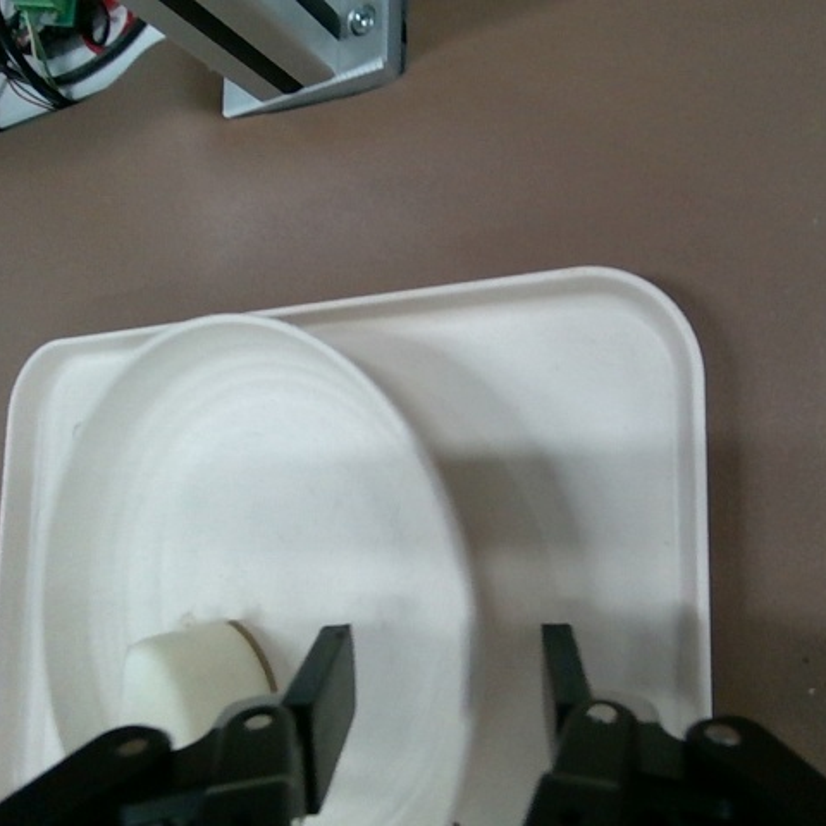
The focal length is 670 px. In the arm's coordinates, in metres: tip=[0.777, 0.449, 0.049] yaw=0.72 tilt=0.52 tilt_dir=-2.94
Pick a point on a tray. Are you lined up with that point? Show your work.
Tray: pixel (604, 431)
Spot straight below the gripper: (508, 631)
Error right in the image ≈ 0.031 m
Error up in the image ≈ 0.058 m
Image right, in the arm's axes = (cos(yaw), sin(yaw)) = (cos(0.72), sin(0.72)) = (0.752, 0.659)
Image up, in the arm's axes = (-sin(yaw), cos(yaw)) = (-0.659, 0.752)
Move = error right × image right + error up × image up = 0.031 × (0.752, 0.659) + 0.058 × (-0.659, 0.752) = (-0.015, 0.064) m
Goal = tip + move = (0.777, 0.449) + (-0.015, 0.064) = (0.762, 0.513) m
Length of the move = √((-0.015)² + 0.064²) = 0.066 m
Lined up (within 0.02 m)? 0.066 ≥ 0.02, so no
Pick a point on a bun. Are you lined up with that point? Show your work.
Bun: pixel (193, 680)
Spot straight below the gripper: (508, 631)
Error right in the image ≈ -0.088 m
Error up in the image ≈ -0.014 m
Image right, in the arm's axes = (cos(yaw), sin(yaw)) = (cos(0.72), sin(0.72)) = (0.752, 0.659)
Image up, in the arm's axes = (-sin(yaw), cos(yaw)) = (-0.659, 0.752)
Move = error right × image right + error up × image up = -0.088 × (0.752, 0.659) + (-0.014) × (-0.659, 0.752) = (-0.057, -0.069) m
Goal = tip + move = (0.777, 0.449) + (-0.057, -0.069) = (0.720, 0.380) m
Length of the move = √((-0.057)² + (-0.069)²) = 0.089 m
Lined up (within 0.02 m)? 0.089 ≥ 0.02, so no
